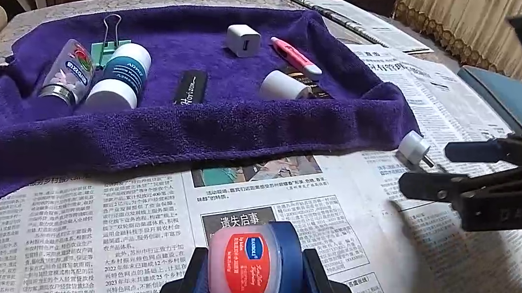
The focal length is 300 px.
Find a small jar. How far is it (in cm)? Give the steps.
Pixel: (255, 263)
Edges: (208, 266), (302, 266)
Apparent span = 302 - 208 = 94 px
Physical span ≈ 3.4 cm
Distance = focal length * physical span / apparent span = 300 * 3.4 / 94 = 10.9 cm
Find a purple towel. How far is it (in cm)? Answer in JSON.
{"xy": [25, 139], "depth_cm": 14.1}
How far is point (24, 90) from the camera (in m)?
0.198
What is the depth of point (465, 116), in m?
0.327
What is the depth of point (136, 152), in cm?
17.0
